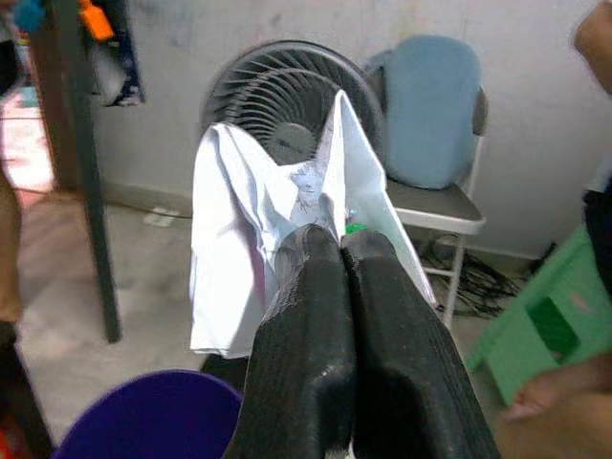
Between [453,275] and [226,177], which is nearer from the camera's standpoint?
[226,177]

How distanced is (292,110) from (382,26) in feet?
2.722

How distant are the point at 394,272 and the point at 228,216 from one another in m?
0.066

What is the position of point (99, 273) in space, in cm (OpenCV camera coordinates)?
(-45.5, 10.4, 86.5)

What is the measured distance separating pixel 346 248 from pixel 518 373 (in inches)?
39.31

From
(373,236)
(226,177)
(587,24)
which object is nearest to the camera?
(373,236)

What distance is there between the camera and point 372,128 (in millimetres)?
521

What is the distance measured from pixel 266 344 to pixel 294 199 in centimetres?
7.2

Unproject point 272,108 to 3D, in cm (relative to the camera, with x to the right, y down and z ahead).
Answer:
(-4.3, -15.9, 52.0)

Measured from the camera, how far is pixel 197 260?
11.5 centimetres

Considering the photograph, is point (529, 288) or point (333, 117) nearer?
point (333, 117)

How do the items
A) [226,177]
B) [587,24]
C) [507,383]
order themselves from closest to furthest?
[226,177]
[587,24]
[507,383]

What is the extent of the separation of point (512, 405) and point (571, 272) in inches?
12.42

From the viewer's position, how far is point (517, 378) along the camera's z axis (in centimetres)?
89.9

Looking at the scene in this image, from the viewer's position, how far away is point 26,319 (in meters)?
0.993

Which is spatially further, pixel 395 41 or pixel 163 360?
pixel 395 41

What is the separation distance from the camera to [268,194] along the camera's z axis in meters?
0.124

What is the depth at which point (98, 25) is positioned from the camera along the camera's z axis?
26.25 inches

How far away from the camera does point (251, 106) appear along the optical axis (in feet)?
1.711

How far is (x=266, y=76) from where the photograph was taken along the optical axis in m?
0.506

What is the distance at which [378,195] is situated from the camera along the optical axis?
12.7 centimetres

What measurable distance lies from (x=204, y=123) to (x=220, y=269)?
1.502 feet

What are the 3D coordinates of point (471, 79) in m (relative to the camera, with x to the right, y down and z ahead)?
(0.492, -0.433, 1.133)
